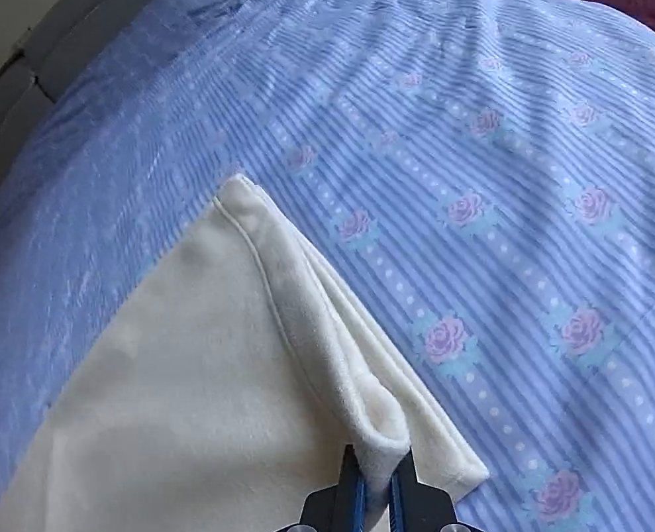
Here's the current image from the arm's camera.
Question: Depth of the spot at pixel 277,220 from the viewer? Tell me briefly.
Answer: About 26.3 centimeters from the camera.

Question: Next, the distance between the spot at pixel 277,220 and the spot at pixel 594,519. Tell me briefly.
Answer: Just about 23.9 centimeters.

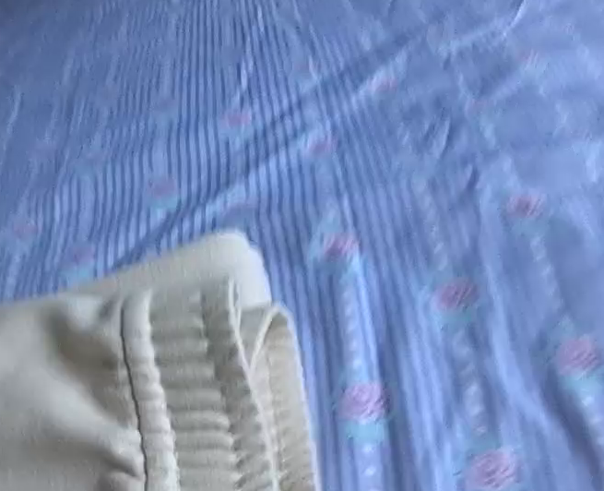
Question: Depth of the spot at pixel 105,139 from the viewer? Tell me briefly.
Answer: About 40.5 centimeters from the camera.

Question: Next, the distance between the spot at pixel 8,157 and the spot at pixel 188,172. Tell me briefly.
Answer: Just about 18.8 centimeters.

